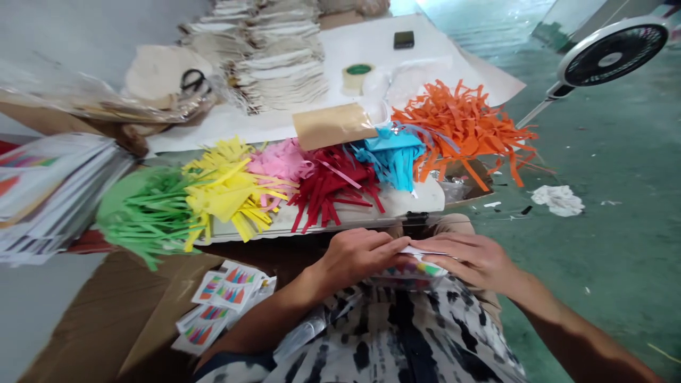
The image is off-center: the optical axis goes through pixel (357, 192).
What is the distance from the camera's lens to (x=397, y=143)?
14.51 inches

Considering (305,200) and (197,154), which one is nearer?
(305,200)

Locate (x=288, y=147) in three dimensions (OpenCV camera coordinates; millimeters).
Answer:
(-180, -154, 433)

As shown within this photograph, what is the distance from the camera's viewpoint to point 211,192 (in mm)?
352

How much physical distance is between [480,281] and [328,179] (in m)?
0.319

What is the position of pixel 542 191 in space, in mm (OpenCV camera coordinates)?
(346, -1, 312)

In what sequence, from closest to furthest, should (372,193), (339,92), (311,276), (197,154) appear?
(311,276) < (372,193) < (197,154) < (339,92)

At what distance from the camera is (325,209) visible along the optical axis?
34.5 centimetres

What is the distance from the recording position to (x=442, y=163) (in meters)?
0.371

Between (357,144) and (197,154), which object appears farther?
(197,154)

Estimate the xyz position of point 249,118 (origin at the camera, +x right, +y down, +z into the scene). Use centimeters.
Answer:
(-34.6, -31.3, 53.1)

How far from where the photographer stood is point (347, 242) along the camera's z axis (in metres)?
0.214

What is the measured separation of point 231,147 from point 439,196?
0.559 m

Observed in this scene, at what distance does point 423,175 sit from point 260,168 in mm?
362

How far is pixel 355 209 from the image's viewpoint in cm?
35.2

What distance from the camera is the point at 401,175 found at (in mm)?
360

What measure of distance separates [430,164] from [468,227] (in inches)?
16.30

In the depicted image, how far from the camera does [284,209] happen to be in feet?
1.224

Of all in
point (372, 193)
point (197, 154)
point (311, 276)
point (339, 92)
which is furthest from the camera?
point (339, 92)

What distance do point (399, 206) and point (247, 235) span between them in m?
0.322

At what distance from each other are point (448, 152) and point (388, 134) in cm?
14.6

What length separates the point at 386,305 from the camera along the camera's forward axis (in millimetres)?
357

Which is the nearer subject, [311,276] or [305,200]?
[311,276]
